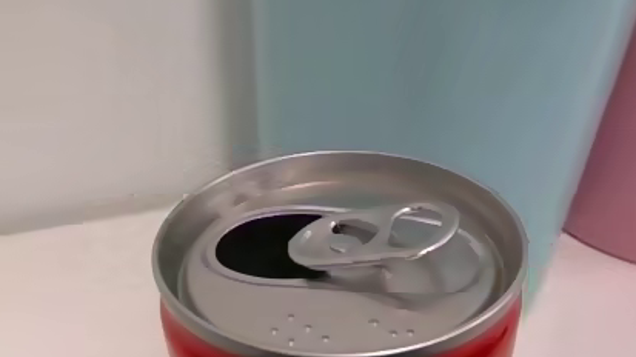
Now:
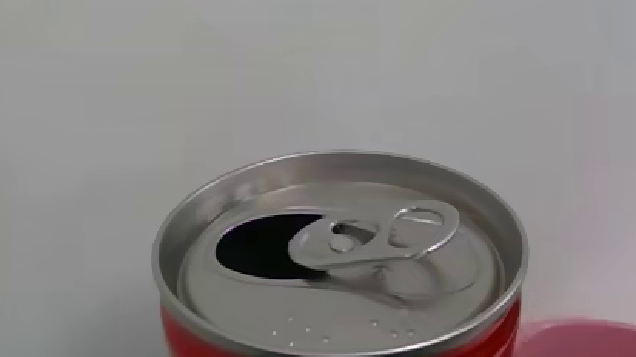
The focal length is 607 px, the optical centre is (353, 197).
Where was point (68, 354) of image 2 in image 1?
out of view
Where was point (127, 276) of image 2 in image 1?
out of view
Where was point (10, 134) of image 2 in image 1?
out of view
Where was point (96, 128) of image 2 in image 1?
out of view
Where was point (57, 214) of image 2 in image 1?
out of view
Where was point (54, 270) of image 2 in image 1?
out of view
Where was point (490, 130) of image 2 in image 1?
out of view
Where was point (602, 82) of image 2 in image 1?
out of view
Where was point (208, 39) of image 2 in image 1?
out of view
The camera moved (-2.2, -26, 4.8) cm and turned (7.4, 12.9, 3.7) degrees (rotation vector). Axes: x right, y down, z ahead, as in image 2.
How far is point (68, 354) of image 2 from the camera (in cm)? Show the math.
In image 1: out of view, so can't triangulate
Depth ≈ 18.2 cm
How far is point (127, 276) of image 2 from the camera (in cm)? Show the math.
In image 1: out of view, so can't triangulate
Depth ≈ 18.2 cm
